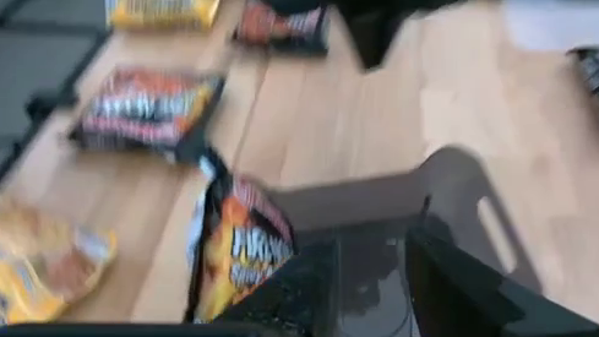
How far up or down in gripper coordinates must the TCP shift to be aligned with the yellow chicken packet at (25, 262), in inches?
Shift 4.6 in down.
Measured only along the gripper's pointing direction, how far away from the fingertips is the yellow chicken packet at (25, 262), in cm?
Something like 16.4 cm.
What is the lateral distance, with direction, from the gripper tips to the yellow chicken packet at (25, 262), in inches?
Around 9.9 in to the left.
